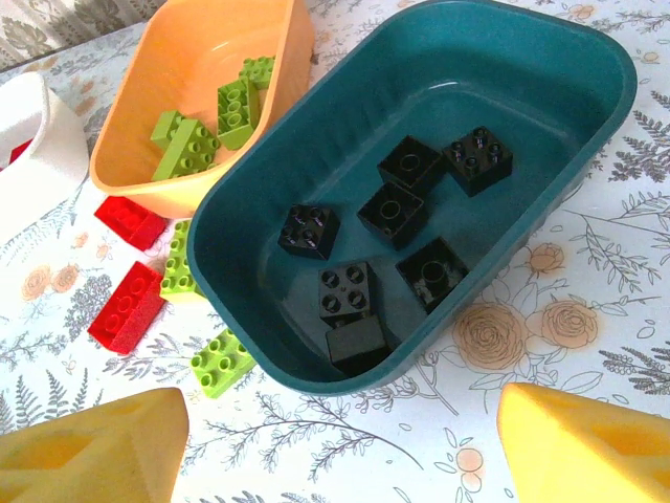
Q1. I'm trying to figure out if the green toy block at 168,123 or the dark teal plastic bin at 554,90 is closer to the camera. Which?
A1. The dark teal plastic bin

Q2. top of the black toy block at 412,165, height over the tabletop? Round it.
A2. About 1 inch

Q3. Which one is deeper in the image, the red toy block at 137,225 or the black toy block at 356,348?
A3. The red toy block

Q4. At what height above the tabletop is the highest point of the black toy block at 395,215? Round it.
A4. About 1 inch

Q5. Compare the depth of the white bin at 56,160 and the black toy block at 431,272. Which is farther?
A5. The white bin

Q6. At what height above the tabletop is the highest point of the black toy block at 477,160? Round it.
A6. About 1 inch

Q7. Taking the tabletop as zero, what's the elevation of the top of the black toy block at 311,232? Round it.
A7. About 1 inch

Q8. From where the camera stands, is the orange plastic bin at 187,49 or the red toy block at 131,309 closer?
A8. The red toy block

